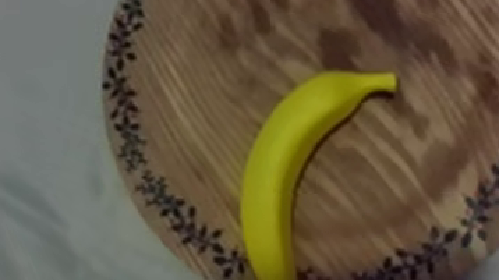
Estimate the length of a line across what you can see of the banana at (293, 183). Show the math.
Actual size ~ 14.1 cm
Endpoints: (253, 269), (345, 72)
Size in the image = sqrt((345 - 253)**2 + (269 - 72)**2) = 217 px
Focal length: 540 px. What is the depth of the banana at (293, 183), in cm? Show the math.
Distance = focal length * actual size / size in the image = 540 * 14.1 / 217 = 35.1 cm
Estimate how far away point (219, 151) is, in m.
0.392
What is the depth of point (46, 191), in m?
0.473
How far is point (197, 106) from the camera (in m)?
0.398
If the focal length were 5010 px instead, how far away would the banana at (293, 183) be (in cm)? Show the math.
Distance = focal length * actual size / size in the image = 5010 * 14.1 / 217 = 325.5 cm
